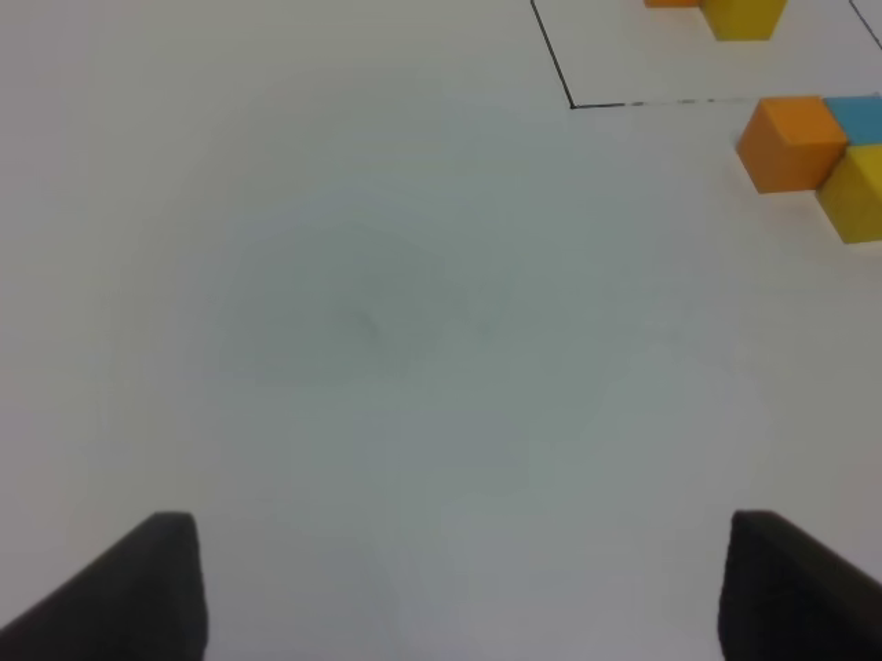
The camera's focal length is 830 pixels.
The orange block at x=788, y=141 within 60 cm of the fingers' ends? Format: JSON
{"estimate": true}
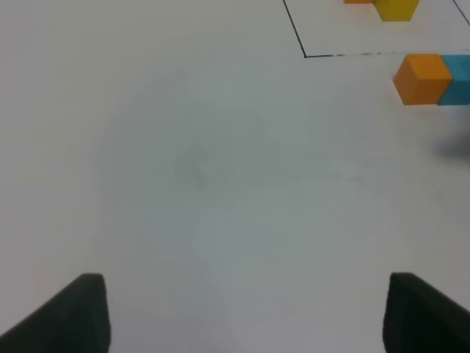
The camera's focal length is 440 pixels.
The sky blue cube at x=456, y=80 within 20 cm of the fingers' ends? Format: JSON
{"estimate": false}
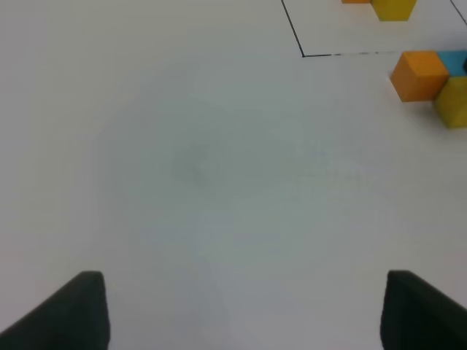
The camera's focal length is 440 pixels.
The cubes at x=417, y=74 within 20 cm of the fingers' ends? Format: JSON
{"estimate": false}
